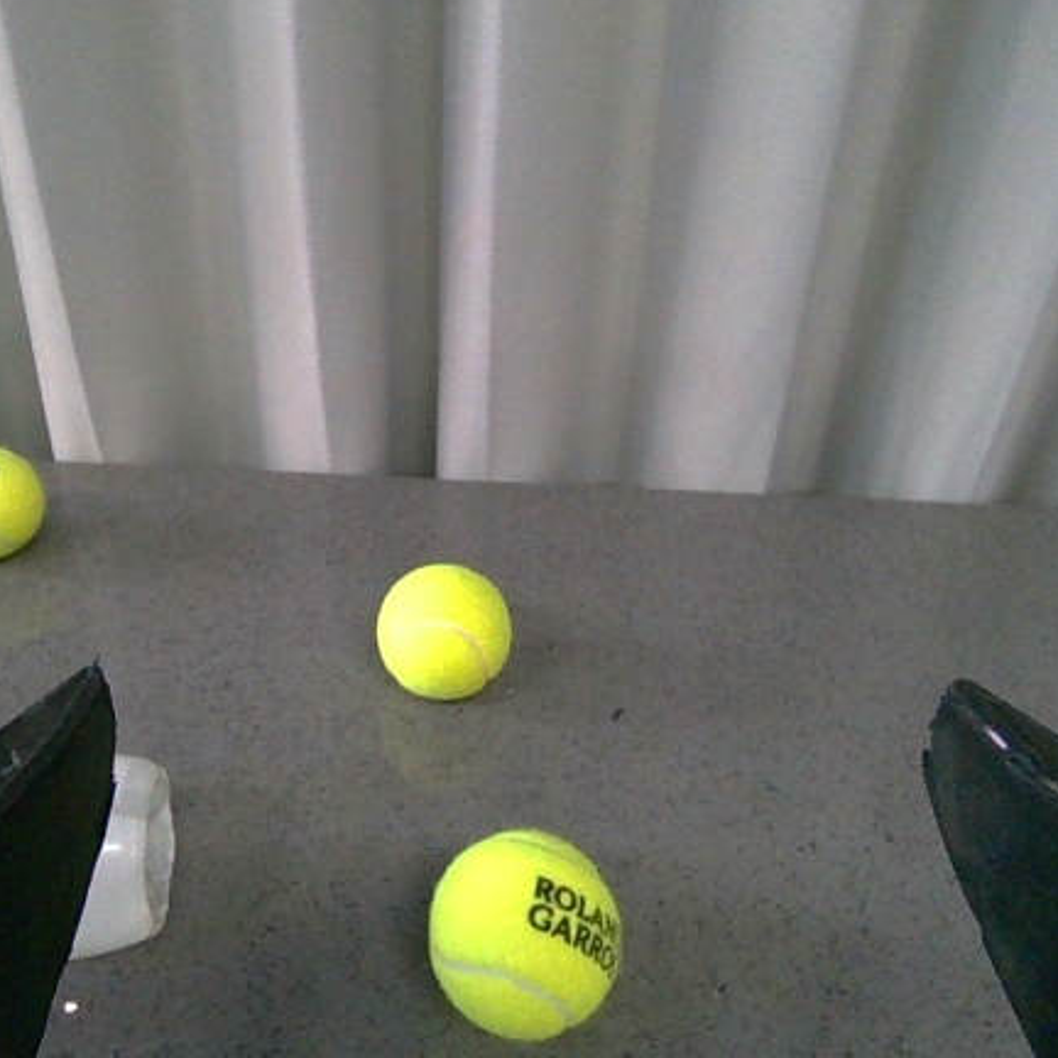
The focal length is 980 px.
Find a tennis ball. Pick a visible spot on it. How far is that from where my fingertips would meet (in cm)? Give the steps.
Where the fingertips would meet: at (501, 701), depth ~ 10.0 cm
Tennis ball: at (525, 912), depth ~ 32.4 cm
Forward = object depth - fingertip depth = 32.4 - 10.0 = 22.4 cm
Right of the fingertips ~ 2.6 cm
Down from the fingertips ~ 12.1 cm
Distance = sqrt(forward**2 + right**2 + down**2) = sqrt(22.4**2 + 2.6**2 + 12.1**2) = 25.6 cm
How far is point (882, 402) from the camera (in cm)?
68.9
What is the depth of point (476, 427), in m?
0.68
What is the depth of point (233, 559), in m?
0.62
